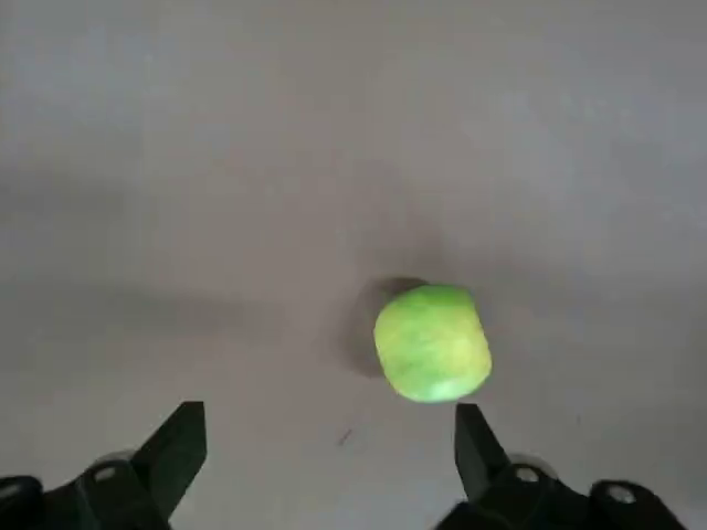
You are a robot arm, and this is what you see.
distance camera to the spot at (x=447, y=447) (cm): 36.4
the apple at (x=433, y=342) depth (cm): 26.9
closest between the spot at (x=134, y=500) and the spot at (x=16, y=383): spot at (x=134, y=500)
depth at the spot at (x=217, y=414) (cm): 33.9
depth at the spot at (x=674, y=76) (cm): 30.5
